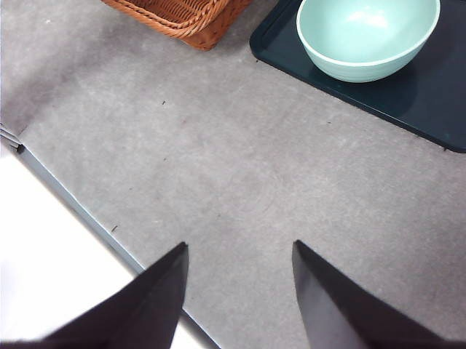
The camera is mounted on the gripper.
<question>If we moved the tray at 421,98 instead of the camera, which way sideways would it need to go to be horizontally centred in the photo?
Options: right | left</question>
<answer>left</answer>
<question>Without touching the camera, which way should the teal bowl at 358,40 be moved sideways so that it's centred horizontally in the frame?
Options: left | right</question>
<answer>left</answer>
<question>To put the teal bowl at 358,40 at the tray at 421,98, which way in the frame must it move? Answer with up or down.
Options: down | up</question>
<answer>down</answer>
